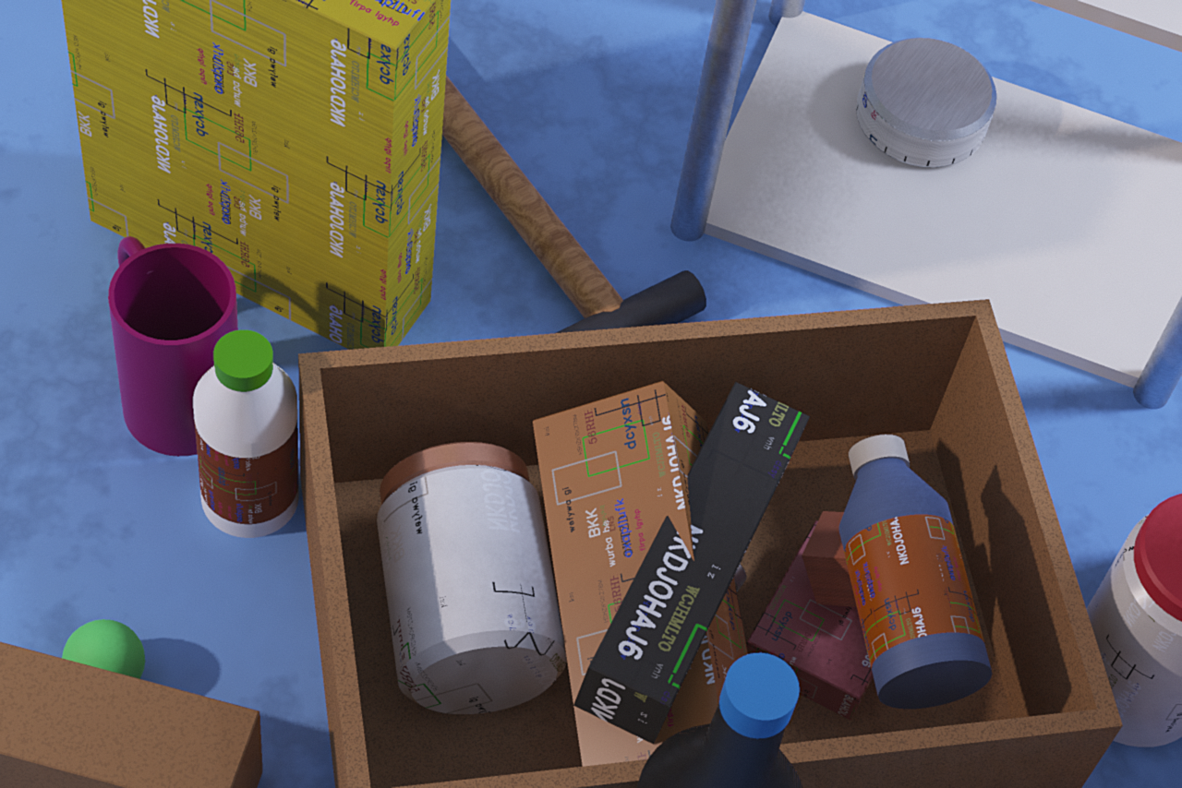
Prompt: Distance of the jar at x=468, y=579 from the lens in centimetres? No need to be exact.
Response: 119 cm

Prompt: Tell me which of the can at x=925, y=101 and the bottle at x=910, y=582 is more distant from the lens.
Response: The can

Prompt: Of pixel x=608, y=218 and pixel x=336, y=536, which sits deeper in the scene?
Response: Pixel x=608, y=218

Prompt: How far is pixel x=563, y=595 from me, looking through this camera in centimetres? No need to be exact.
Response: 121 cm

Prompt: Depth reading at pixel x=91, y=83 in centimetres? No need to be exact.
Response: 129 cm

